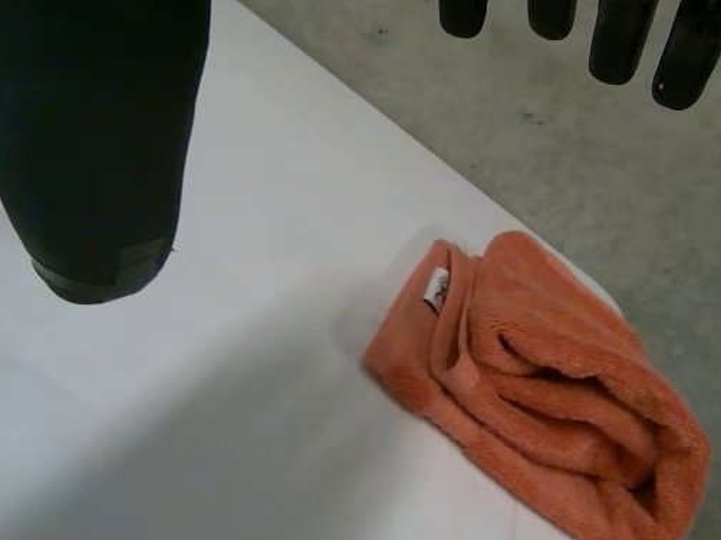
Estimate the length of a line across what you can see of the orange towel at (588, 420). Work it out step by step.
Real size ~ 22.3 cm
Edges: (411, 276), (697, 508)
Size in pixels = sqrt((697 - 411)**2 + (508 - 276)**2) = 368 px
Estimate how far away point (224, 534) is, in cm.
19.8
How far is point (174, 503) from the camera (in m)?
0.195
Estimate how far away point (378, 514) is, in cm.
24.3
